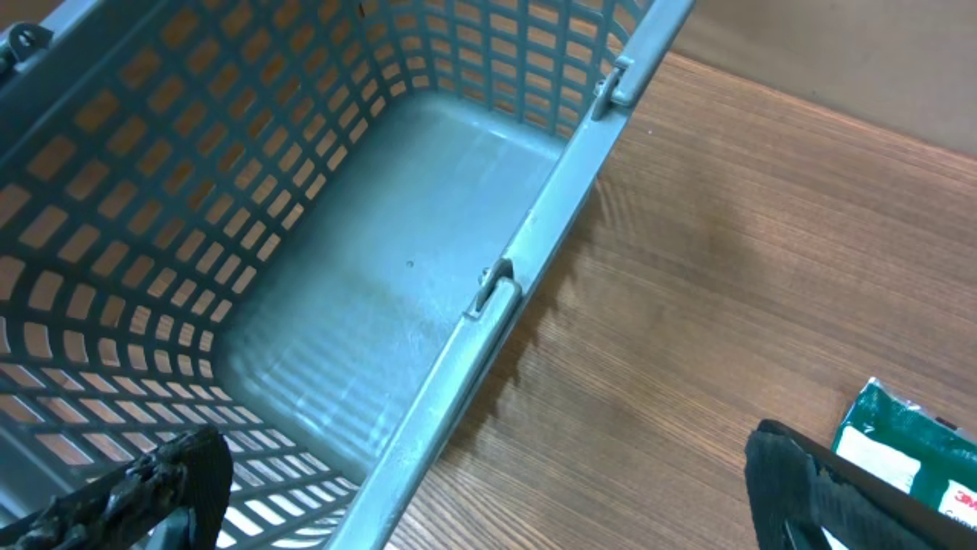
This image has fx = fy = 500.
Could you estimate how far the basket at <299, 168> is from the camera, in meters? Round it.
0.45 metres
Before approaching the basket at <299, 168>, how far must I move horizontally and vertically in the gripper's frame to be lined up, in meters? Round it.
0.17 metres to the left / 0.04 metres down
